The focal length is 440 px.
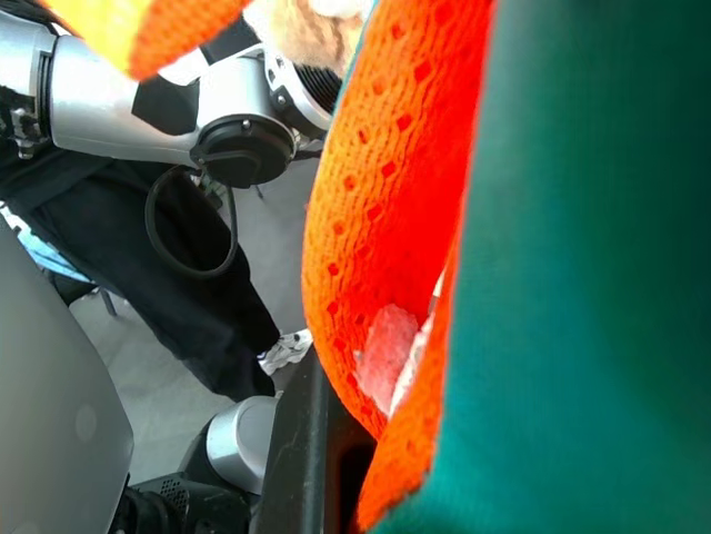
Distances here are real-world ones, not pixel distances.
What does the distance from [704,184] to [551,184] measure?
2.7 cm

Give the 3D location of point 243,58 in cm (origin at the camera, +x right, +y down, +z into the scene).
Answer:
(-6.8, -13.4, 28.0)

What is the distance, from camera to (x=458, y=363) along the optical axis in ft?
0.246

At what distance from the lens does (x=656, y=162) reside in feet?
0.252

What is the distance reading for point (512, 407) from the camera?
75 millimetres

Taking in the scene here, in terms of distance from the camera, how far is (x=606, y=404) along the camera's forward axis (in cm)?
7.9

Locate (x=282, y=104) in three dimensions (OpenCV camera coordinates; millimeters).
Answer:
(-43, -103, 278)

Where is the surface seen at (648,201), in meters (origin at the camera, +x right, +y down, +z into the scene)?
(0.053, -0.012, 0.077)

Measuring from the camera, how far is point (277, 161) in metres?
0.301

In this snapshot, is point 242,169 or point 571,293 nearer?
point 571,293

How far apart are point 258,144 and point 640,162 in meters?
0.246

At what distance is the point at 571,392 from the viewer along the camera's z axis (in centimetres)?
7.9

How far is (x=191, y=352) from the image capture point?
907 mm

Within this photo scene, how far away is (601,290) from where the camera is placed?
0.078 m

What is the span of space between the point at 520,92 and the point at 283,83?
0.220m

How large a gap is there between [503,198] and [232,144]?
24.0cm

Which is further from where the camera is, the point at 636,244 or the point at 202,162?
the point at 202,162

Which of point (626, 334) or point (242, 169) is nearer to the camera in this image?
point (626, 334)

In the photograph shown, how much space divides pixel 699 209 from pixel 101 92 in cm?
29.5

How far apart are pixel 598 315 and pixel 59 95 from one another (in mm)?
299

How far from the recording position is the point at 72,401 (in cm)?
21.4
